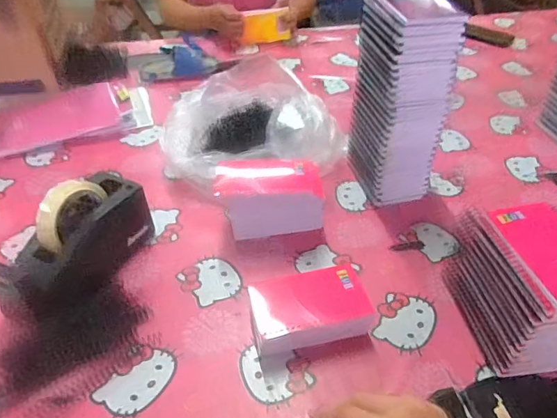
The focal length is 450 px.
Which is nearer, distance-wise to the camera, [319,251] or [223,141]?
[319,251]

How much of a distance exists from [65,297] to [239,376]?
0.769ft

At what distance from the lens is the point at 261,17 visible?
1.218 m

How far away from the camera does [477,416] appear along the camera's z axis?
0.462 meters

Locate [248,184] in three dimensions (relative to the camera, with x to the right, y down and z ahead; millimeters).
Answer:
(-39, -32, 631)

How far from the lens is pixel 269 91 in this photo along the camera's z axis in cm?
88.7

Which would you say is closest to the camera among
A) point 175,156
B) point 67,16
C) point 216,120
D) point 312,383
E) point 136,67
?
point 312,383

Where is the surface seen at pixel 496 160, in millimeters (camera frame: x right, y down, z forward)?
(406, -90, 824)

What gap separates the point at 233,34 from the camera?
4.039ft

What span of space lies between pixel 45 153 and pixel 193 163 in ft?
1.045

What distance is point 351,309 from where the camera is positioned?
0.552m

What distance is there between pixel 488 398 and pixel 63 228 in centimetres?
53.6

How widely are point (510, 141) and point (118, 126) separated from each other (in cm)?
77.6

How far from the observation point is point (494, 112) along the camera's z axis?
958mm

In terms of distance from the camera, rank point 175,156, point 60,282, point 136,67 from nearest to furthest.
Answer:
point 60,282, point 175,156, point 136,67

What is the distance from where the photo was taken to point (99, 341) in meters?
0.546

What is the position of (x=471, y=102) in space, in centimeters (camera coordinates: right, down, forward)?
(43.3, -23.6, 99.7)

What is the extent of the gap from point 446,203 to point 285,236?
271 millimetres

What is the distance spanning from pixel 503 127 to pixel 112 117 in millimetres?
785

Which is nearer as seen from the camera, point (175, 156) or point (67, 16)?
point (175, 156)

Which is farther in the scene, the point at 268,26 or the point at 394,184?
the point at 268,26

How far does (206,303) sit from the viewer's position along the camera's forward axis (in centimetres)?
59.2

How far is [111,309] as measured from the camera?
22.74 inches
